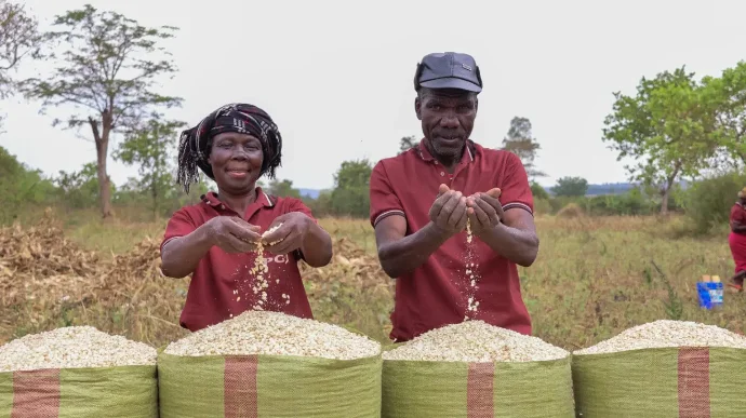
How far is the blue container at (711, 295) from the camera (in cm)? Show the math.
Edges: (709, 281), (709, 309)
Actual span ≈ 27.6 cm
Span in the image = 309 - 281 = 28 px
Focal length ≈ 790 px
Depth = focal length · actual span / span in the image = 790 · 27.6 / 28 = 778.7 cm
